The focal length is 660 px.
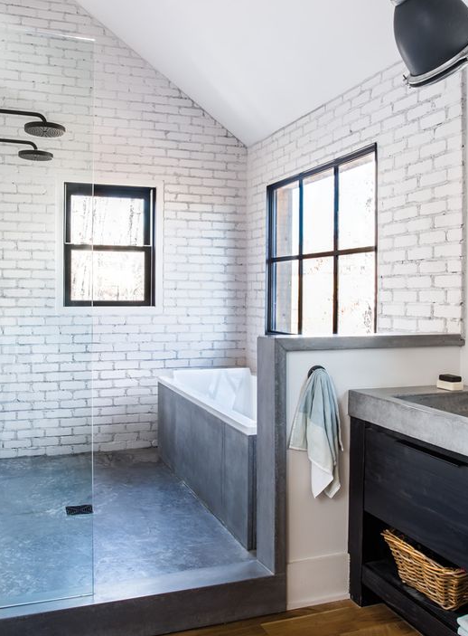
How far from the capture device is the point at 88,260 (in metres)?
2.96

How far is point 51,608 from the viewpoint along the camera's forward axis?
2.38 meters

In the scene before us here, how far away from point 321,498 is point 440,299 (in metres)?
1.16

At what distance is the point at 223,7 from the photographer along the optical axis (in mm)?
4145

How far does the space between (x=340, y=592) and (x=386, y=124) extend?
8.16 ft

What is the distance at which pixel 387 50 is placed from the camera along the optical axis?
11.8 feet

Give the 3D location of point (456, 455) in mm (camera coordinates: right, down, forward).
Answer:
(755, 465, 2179)

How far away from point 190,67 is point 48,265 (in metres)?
2.91

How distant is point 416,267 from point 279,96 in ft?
6.25

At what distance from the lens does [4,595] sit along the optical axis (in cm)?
242

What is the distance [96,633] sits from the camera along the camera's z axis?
2407mm

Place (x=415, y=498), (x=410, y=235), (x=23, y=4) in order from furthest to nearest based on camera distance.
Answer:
(x=23, y=4) → (x=410, y=235) → (x=415, y=498)

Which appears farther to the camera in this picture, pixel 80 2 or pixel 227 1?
pixel 80 2

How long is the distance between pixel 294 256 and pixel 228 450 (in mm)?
2178

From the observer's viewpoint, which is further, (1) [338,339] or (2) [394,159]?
(2) [394,159]

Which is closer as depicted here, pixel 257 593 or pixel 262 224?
pixel 257 593

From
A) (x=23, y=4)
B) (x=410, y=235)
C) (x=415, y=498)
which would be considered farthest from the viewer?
(x=23, y=4)

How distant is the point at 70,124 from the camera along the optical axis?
2789mm

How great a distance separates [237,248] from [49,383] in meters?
3.23

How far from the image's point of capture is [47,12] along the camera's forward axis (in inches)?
208

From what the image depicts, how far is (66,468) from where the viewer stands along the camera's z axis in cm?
283

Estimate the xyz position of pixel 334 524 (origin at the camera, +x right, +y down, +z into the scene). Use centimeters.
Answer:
(44, 90, 279)

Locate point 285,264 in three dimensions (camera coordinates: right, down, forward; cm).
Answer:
(41, -42, 524)
